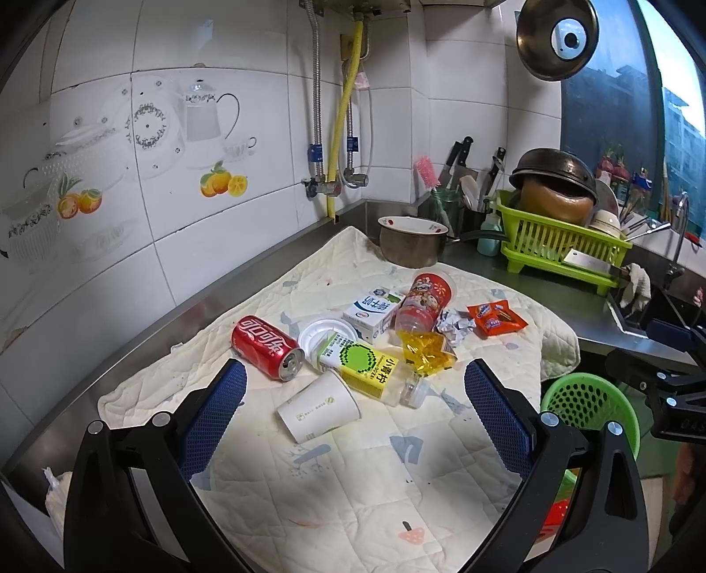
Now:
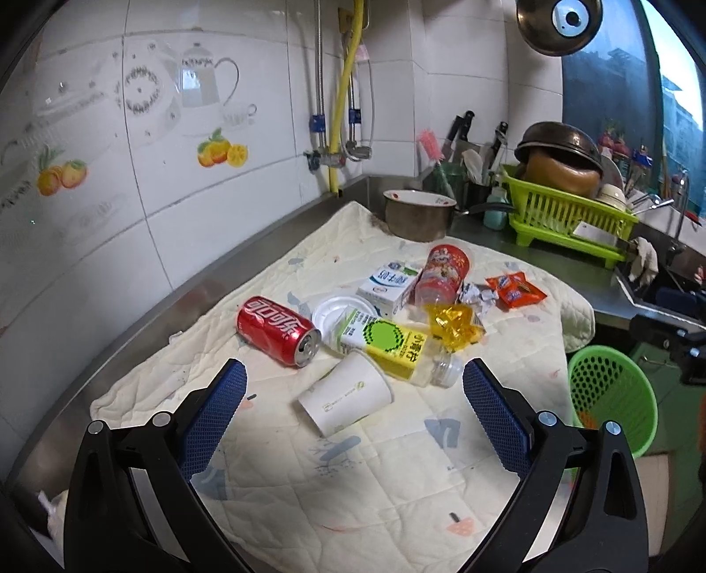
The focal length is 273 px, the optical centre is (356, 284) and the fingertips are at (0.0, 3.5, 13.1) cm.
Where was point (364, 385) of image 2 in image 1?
[333, 401]
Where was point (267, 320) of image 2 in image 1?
[257, 338]
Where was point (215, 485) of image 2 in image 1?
[201, 477]
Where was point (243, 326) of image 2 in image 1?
[237, 342]
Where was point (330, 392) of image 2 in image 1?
[304, 405]
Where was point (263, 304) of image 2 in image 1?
[255, 323]
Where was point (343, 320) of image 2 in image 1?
[323, 342]
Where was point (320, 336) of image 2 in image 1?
[304, 355]
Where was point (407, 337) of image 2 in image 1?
[379, 361]
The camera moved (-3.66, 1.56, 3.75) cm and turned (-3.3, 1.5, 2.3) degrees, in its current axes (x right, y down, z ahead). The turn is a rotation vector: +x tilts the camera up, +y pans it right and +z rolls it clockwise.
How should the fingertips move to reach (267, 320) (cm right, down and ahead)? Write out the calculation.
Same point in image 1: (257, 338)
Lens distortion: too large to triangulate
Depth by eye ~ 33.6 cm
Right of the camera ~ -11.4 cm
Down from the camera ~ 4.6 cm
Offset = (right, down, depth) - fingertips = (-11.4, 4.6, 33.6) - (0.0, 3.5, 13.1) = (-11.4, 1.1, 20.5) cm
Is that point where the fingertips would close? no
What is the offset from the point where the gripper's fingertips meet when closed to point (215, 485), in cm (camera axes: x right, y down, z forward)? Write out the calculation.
Same point in image 1: (201, 477)
Lens distortion: too large to triangulate
Depth by eye ~ 20.0 cm
Right of the camera ~ -14.8 cm
Down from the camera ~ 21.2 cm
Offset = (right, down, depth) - fingertips = (-14.8, 21.2, 20.0) - (0.0, 3.5, 13.1) = (-14.8, 17.7, 6.9) cm
Is that point where the fingertips would close? no
